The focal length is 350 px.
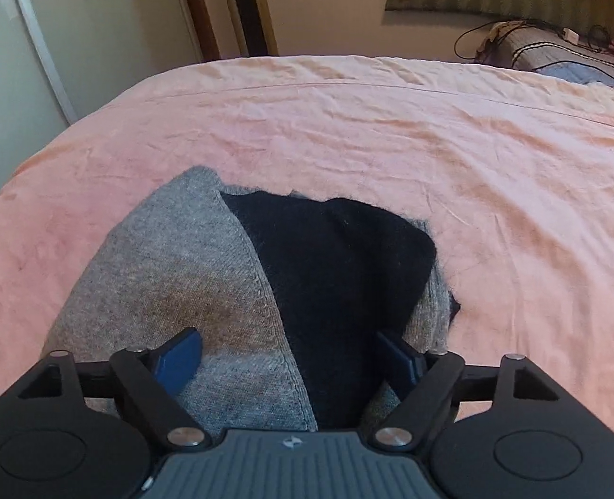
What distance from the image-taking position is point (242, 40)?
1.03 meters

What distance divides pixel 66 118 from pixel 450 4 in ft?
4.05

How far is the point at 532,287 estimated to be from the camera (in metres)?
0.18

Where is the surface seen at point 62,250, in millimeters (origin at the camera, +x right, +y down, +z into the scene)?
(-225, 0, 269)

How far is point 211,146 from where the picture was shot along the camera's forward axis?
1.151 feet

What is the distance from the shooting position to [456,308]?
0.579 ft

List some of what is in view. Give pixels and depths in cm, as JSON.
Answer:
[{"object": "pink sheet", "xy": [486, 171], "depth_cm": 25.6}]

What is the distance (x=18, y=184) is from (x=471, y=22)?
1.33 meters

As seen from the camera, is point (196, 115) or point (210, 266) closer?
point (210, 266)

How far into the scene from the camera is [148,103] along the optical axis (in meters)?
0.50

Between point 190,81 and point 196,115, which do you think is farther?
point 190,81

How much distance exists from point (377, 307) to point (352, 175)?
153 mm

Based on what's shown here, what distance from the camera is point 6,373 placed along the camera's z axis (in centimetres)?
17.8

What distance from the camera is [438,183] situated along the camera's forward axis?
256mm

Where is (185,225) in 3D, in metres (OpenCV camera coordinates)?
(-0.067, -0.013, 0.188)

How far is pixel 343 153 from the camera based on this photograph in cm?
30.2

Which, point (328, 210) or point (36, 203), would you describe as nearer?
point (328, 210)

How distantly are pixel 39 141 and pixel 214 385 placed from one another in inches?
35.48
